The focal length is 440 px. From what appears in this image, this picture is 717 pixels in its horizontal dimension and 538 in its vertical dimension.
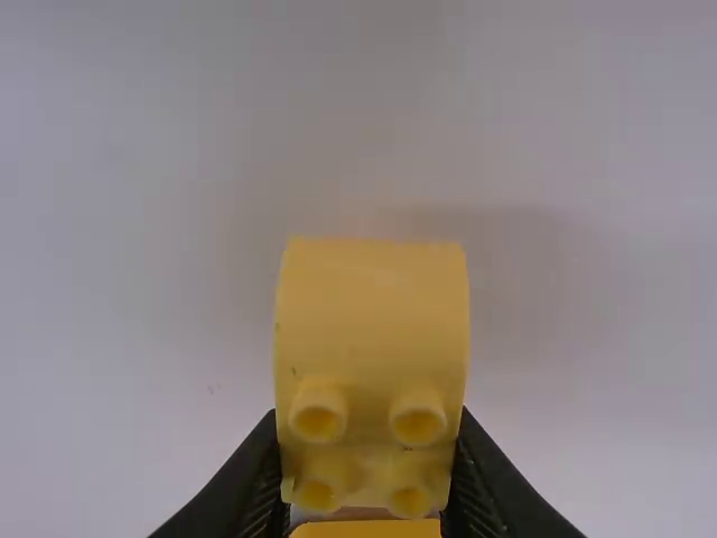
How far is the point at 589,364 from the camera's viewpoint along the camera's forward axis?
5.18 inches

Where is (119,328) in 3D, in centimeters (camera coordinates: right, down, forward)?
(-6.7, 1.5, 11.7)

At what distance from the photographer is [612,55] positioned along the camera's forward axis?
3.59 inches

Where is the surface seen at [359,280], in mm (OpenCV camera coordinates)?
(-2, 1, 77)

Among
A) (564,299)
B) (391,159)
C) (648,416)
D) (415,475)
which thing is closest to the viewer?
(415,475)

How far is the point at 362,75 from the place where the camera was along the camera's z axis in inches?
3.57

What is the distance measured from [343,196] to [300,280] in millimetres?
33

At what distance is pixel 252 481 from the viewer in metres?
0.064

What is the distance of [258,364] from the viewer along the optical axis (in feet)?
0.409

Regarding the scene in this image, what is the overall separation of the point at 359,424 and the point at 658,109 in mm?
94

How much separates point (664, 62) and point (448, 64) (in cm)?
4.7

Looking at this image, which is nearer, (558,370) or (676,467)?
(558,370)

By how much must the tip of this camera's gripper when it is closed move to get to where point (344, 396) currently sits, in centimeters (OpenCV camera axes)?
(-0.4, -1.4, -2.2)

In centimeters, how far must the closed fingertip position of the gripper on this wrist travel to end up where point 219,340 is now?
5.1

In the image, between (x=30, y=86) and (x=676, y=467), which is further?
(x=676, y=467)

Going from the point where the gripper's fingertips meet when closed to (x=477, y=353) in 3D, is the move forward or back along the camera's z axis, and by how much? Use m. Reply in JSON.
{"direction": "forward", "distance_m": 0.032}

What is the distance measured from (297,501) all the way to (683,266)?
0.114 metres

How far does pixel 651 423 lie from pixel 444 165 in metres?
0.117

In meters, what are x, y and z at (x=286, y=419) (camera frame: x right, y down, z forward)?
(-0.014, 0.025, 0.075)

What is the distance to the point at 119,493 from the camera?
147 mm

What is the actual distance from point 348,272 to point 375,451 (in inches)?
1.27

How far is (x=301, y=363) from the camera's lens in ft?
0.240

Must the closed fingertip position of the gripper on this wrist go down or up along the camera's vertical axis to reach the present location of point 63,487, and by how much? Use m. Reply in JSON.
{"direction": "down", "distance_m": 0.037}

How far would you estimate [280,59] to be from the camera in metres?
0.088

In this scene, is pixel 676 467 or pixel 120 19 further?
pixel 676 467

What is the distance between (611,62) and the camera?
0.092m

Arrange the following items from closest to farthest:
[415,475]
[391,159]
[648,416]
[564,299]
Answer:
[415,475]
[391,159]
[564,299]
[648,416]
